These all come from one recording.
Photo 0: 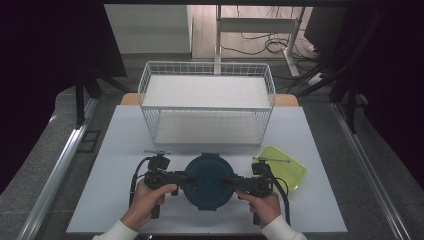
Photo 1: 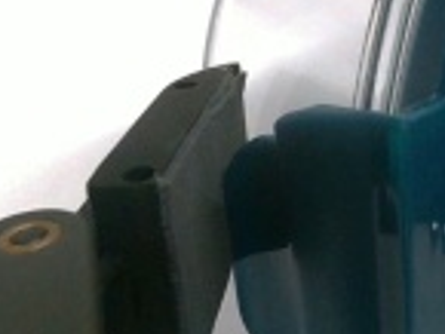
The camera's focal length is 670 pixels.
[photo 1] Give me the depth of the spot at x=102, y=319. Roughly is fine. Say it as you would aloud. Seven centimetres
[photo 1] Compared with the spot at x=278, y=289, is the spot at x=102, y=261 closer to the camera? Yes
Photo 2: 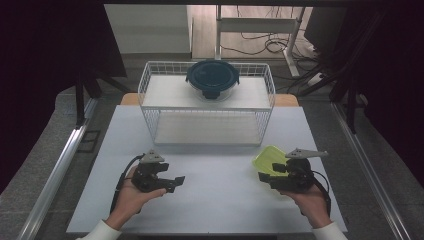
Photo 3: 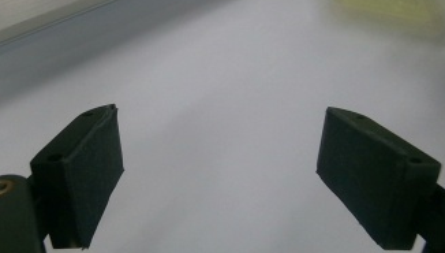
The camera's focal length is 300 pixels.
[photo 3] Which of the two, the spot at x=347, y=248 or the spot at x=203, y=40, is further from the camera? The spot at x=203, y=40
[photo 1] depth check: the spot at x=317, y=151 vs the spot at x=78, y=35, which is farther The spot at x=78, y=35
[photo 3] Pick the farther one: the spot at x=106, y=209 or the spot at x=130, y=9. The spot at x=130, y=9
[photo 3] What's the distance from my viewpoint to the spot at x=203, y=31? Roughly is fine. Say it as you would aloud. Twenty-five centimetres
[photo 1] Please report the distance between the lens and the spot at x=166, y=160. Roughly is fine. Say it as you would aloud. Eight centimetres
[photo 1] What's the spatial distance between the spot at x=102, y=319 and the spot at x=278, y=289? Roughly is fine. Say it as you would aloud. Five centimetres
